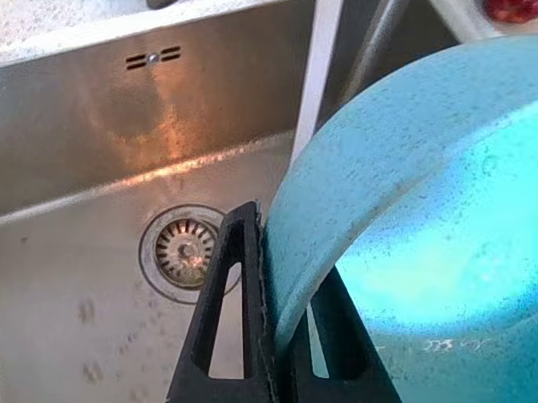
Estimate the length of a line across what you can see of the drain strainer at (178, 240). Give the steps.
Actual span: about 11.2 cm
Endpoints: (163, 294), (189, 204)
Apparent span = sqrt((189 - 163)^2 + (294 - 204)^2) = 94 px
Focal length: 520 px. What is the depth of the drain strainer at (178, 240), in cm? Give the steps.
Depth = focal length * actual span / apparent span = 520 * 11.2 / 94 = 62.0 cm
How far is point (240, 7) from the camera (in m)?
0.453
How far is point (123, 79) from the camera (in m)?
0.479
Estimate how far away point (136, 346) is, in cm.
54.5
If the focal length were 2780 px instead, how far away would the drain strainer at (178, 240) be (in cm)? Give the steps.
Depth = focal length * actual span / apparent span = 2780 * 11.2 / 94 = 331.2 cm
